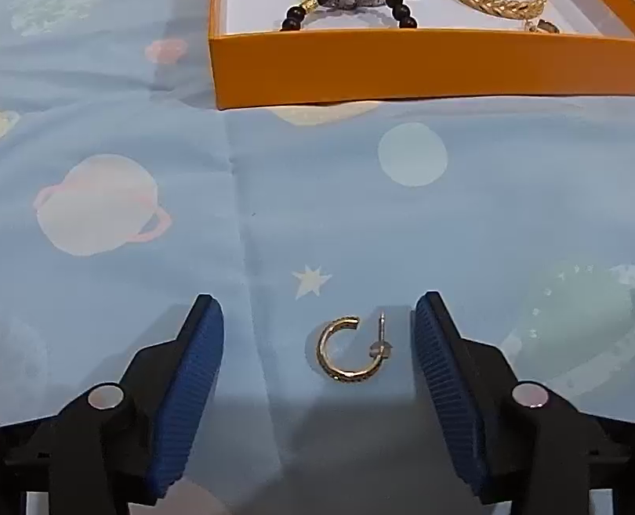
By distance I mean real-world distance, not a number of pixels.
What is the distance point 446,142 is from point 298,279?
7.4 centimetres

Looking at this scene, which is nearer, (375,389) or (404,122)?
(375,389)

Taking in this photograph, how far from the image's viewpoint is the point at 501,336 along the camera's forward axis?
0.419ft

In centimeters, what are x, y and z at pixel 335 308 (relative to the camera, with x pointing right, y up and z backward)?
(0.5, -1.4, -13.2)

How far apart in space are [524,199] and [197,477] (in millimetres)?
130

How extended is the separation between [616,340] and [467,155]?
0.268 feet

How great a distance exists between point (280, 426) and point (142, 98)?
13.1 centimetres

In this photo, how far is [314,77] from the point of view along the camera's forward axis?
0.16 meters

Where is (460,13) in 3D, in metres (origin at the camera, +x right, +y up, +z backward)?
(0.073, 0.120, -0.212)

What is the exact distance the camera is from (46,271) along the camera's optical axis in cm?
13.2

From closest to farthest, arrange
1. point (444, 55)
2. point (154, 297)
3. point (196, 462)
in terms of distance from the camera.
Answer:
point (196, 462) → point (154, 297) → point (444, 55)

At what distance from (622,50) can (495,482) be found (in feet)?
0.59

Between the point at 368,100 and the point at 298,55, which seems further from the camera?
the point at 368,100

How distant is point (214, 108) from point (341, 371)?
10.6 cm

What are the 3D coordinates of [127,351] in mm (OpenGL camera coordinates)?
(-51, -27, -122)

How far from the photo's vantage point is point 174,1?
20.7cm

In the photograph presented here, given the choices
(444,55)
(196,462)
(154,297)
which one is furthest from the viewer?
(444,55)

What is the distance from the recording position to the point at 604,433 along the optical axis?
7.4 cm

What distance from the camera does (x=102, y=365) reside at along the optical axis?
119 millimetres

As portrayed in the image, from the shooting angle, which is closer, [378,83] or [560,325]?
[560,325]

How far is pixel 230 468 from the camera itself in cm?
10.9

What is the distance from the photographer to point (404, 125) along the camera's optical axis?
0.17m

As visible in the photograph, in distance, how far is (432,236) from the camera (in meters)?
0.14
